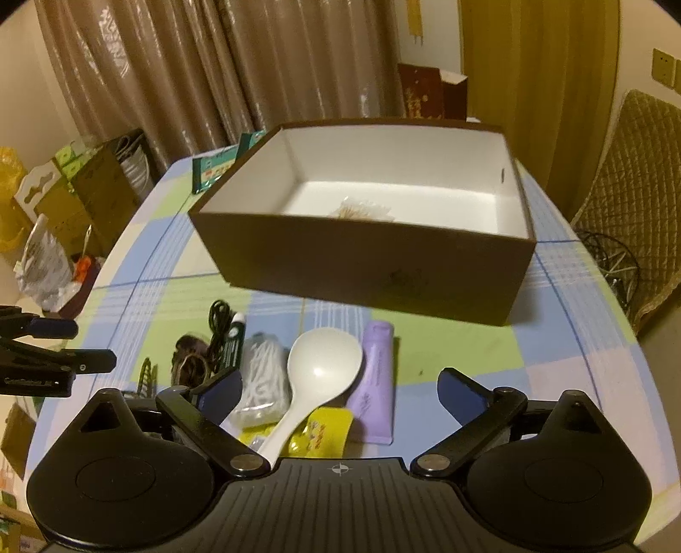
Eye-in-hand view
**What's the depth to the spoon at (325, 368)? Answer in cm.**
27.8

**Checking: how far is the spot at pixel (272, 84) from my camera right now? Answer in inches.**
50.0

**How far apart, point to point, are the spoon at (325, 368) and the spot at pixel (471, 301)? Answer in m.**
0.148

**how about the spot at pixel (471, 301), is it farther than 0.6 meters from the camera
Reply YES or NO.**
NO.

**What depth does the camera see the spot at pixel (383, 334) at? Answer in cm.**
28.3

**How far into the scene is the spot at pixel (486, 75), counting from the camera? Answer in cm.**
55.6

